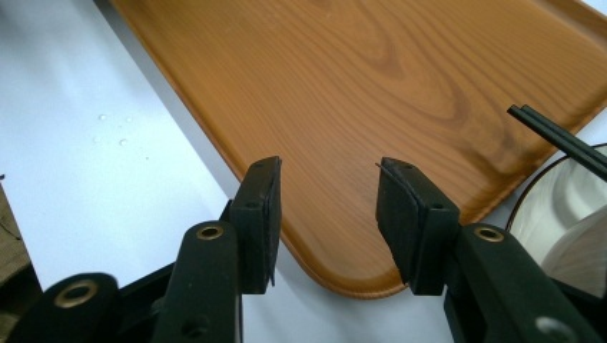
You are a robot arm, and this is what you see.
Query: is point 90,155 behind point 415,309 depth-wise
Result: Yes.
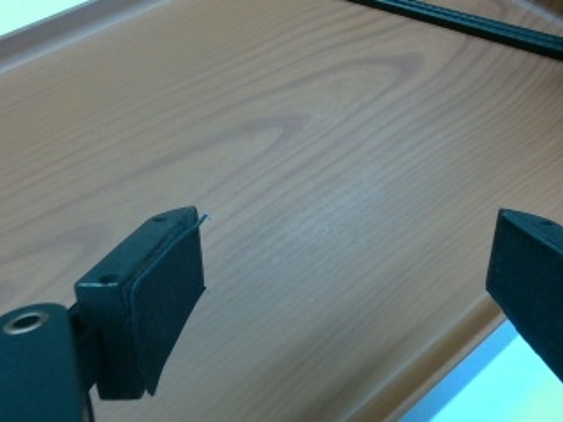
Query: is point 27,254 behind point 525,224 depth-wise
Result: Yes.
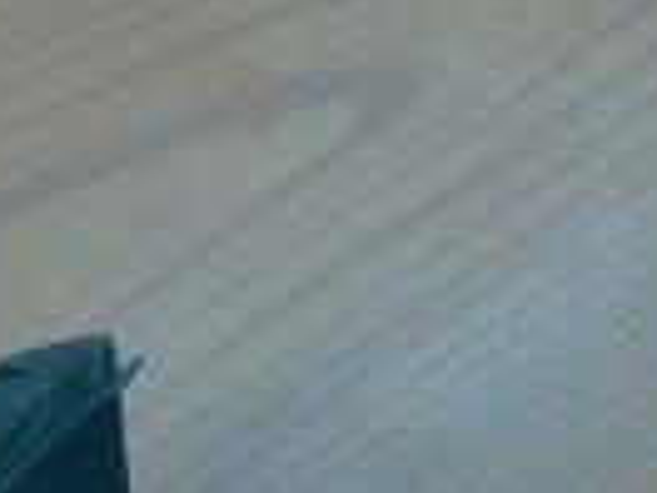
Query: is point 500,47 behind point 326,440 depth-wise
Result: Yes.
